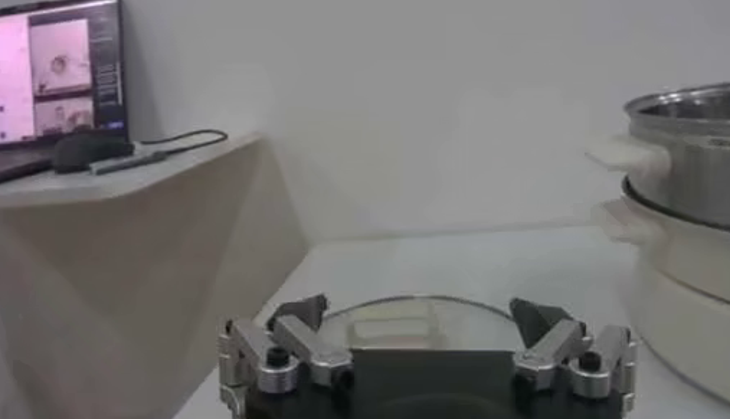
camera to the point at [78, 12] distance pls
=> roughly 0.857 m
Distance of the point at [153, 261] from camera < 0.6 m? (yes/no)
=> no
